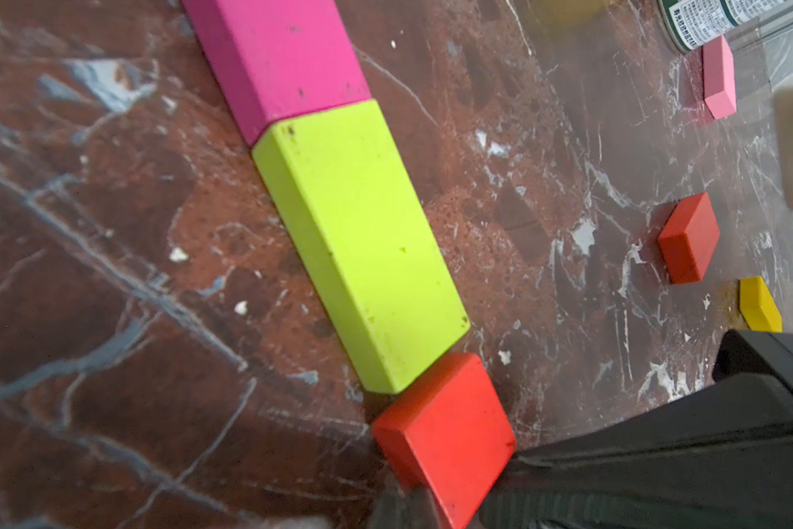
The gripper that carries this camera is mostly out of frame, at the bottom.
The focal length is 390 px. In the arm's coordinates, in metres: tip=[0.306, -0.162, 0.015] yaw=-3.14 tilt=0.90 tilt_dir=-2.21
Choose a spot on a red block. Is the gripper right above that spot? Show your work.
Red block: at (447, 440)
Spot straight below the gripper: (389, 502)
Offset right in the image ≈ 0.006 m
Offset up in the image ≈ 0.015 m
Image right, in the arm's axes = (cos(yaw), sin(yaw)) = (cos(-3.14), sin(-3.14)) = (-1.000, -0.002)
Image up, in the arm's axes = (-sin(yaw), cos(yaw)) = (0.002, -1.000)
Move = offset right * image right + offset up * image up = 0.006 * (-1.000, -0.002) + 0.015 * (0.002, -1.000) = (-0.006, -0.015) m
Goal = tip + move = (0.306, -0.162) + (-0.006, -0.015) = (0.300, -0.177) m
Length of the move = sqrt((-0.006)^2 + (-0.015)^2) = 0.016 m
Lined up (within 0.02 m)? 0.016 < 0.02, so yes
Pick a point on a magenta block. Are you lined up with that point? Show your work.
Magenta block: at (271, 21)
Spot straight below the gripper: (389, 502)
Offset right in the image ≈ -0.044 m
Offset up in the image ≈ 0.096 m
Image right, in the arm's axes = (cos(yaw), sin(yaw)) = (cos(-3.14), sin(-3.14)) = (-1.000, -0.002)
Image up, in the arm's axes = (-sin(yaw), cos(yaw)) = (0.002, -1.000)
Move = offset right * image right + offset up * image up = -0.044 * (-1.000, -0.002) + 0.096 * (0.002, -1.000) = (0.044, -0.096) m
Goal = tip + move = (0.306, -0.162) + (0.044, -0.096) = (0.350, -0.258) m
Length of the move = sqrt(0.044^2 + (-0.096)^2) = 0.106 m
Lined up (within 0.02 m)? 0.106 >= 0.02, so no
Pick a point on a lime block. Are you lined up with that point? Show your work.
Lime block: at (361, 240)
Spot straight below the gripper: (389, 502)
Offset right in the image ≈ -0.020 m
Offset up in the image ≈ 0.057 m
Image right, in the arm's axes = (cos(yaw), sin(yaw)) = (cos(-3.14), sin(-3.14)) = (-1.000, -0.002)
Image up, in the arm's axes = (-sin(yaw), cos(yaw)) = (0.002, -1.000)
Move = offset right * image right + offset up * image up = -0.020 * (-1.000, -0.002) + 0.057 * (0.002, -1.000) = (0.020, -0.057) m
Goal = tip + move = (0.306, -0.162) + (0.020, -0.057) = (0.326, -0.219) m
Length of the move = sqrt(0.020^2 + (-0.057)^2) = 0.060 m
Lined up (within 0.02 m)? 0.060 >= 0.02, so no
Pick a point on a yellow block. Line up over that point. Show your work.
Yellow block: at (758, 303)
Spot straight below the gripper: (389, 502)
Offset right in the image ≈ 0.339 m
Offset up in the image ≈ 0.081 m
Image right, in the arm's axes = (cos(yaw), sin(yaw)) = (cos(-3.14), sin(-3.14)) = (-1.000, -0.002)
Image up, in the arm's axes = (-sin(yaw), cos(yaw)) = (0.002, -1.000)
Move = offset right * image right + offset up * image up = 0.339 * (-1.000, -0.002) + 0.081 * (0.002, -1.000) = (-0.339, -0.082) m
Goal = tip + move = (0.306, -0.162) + (-0.339, -0.082) = (-0.033, -0.244) m
Length of the move = sqrt((-0.339)^2 + (-0.082)^2) = 0.349 m
Lined up already (within 0.02 m)? 0.349 >= 0.02, so no
